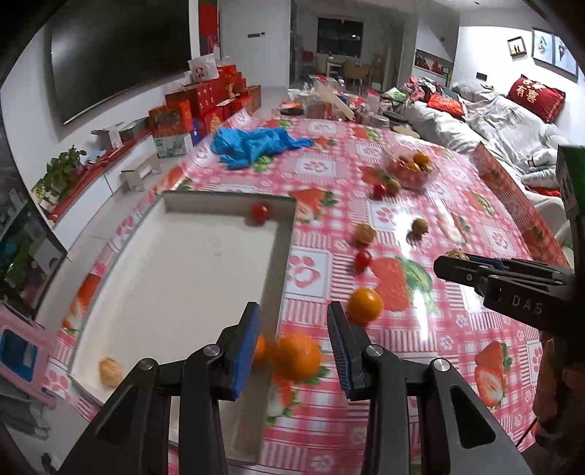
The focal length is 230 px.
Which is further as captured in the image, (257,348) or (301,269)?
(301,269)

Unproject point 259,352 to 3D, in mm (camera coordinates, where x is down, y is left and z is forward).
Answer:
(83, 29, 169)

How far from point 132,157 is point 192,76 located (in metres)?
1.629

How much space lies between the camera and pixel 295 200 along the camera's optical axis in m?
0.286

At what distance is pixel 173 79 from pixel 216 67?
582mm

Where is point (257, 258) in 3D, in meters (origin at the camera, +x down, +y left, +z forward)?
(0.009, 0.043, 0.260)

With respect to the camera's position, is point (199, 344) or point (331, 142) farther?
point (331, 142)

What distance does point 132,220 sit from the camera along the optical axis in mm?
263

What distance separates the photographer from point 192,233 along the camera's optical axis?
28.3 centimetres

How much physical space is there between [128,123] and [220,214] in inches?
79.93

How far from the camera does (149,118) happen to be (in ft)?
4.437

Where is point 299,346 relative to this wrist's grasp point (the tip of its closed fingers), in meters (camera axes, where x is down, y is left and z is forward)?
(0.032, -0.004, 0.015)

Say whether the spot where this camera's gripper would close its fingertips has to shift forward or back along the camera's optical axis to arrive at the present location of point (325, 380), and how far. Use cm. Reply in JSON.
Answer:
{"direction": "forward", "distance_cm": 4.6}

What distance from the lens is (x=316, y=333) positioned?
0.679 ft

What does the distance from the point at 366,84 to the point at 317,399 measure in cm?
549.9

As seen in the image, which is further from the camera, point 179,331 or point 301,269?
point 301,269

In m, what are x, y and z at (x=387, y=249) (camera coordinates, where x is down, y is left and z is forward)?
(-0.002, -0.121, 0.280)

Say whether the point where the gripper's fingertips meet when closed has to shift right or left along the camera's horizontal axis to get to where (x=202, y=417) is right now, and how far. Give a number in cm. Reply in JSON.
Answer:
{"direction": "left", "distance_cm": 2.4}

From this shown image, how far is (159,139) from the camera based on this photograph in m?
1.504

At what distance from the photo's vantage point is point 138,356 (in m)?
0.171

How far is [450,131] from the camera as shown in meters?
1.239

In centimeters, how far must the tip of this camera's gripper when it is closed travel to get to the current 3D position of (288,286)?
11.2

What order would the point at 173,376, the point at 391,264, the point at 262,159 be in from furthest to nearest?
the point at 262,159 > the point at 391,264 > the point at 173,376

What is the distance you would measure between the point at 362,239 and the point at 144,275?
0.911ft

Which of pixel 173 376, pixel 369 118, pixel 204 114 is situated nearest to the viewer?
pixel 173 376

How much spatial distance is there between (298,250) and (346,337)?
19.6 cm

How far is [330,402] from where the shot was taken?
0.163 metres
